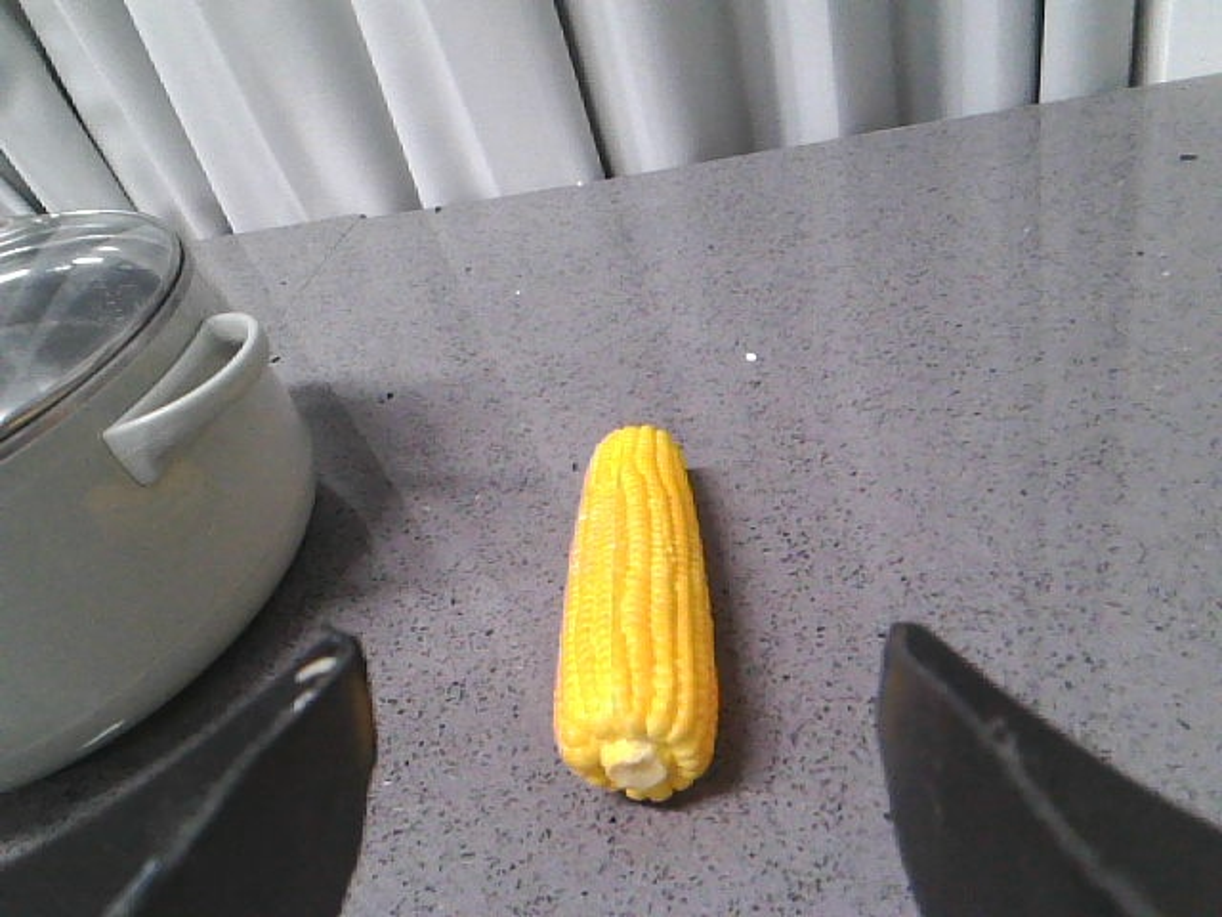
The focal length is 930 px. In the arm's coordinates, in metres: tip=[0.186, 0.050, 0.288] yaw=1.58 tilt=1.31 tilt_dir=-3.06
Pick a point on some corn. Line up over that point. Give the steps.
Corn: at (634, 669)
Going straight down, the gripper lands: below the picture
Offset right in the picture ≈ -0.029 m
Offset up in the picture ≈ 0.109 m
Picture right, in the arm's axes = (cos(yaw), sin(yaw)) = (cos(1.58), sin(1.58)) = (-0.009, 1.000)
Picture up, in the arm's axes = (-sin(yaw), cos(yaw)) = (-1.000, -0.009)
Move = offset right * picture right + offset up * picture up = -0.029 * (-0.009, 1.000) + 0.109 * (-1.000, -0.009) = (-0.109, -0.030) m
New position = tip + move = (0.186, 0.050) + (-0.109, -0.030) = (0.077, 0.020) m
Length of the move = sqrt((-0.109)^2 + (-0.030)^2) = 0.113 m
Lined up before moving (within 0.02 m)? 0.113 >= 0.02, so no
